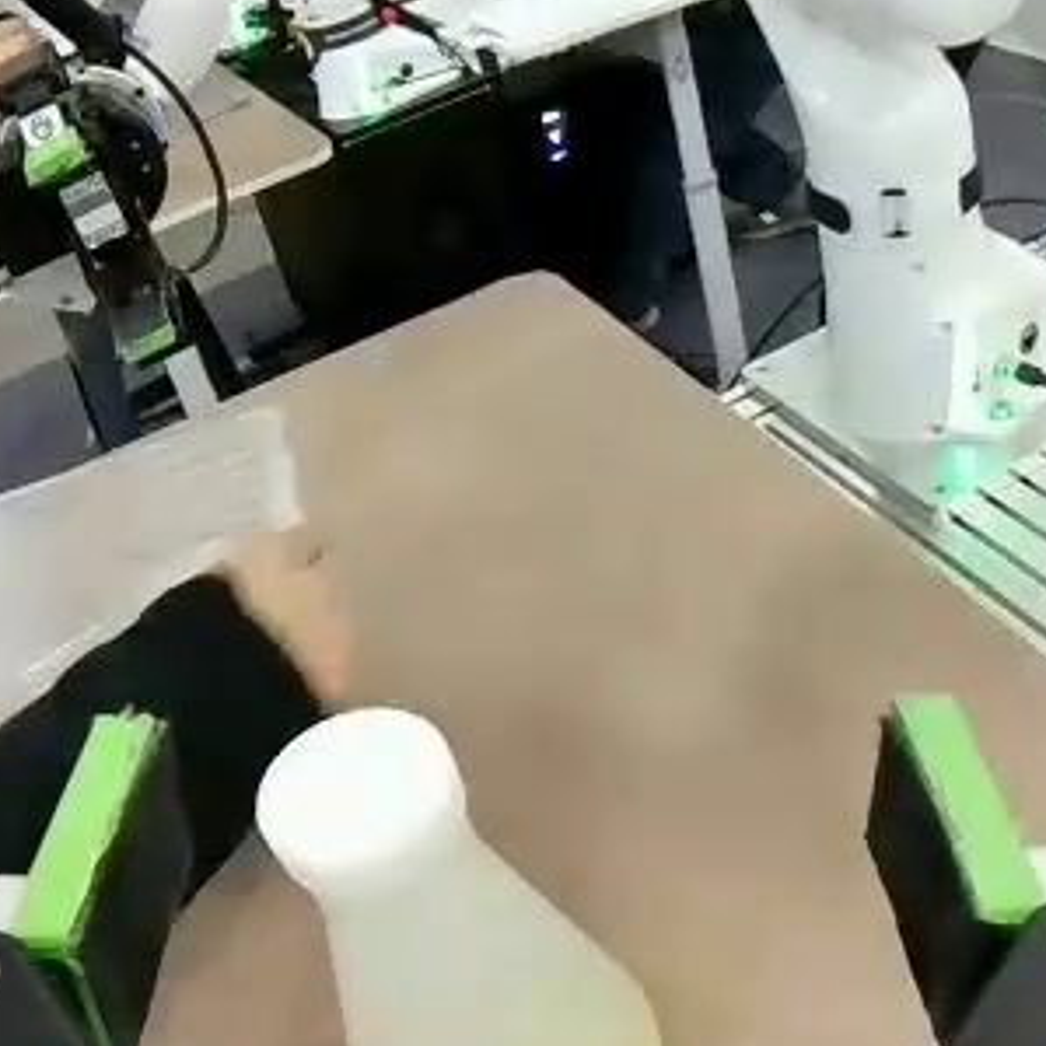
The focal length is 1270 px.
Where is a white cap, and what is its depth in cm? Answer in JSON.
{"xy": [365, 799], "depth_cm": 30.0}
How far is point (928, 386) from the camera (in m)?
0.82
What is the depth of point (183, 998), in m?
0.45
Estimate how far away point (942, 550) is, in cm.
75.8
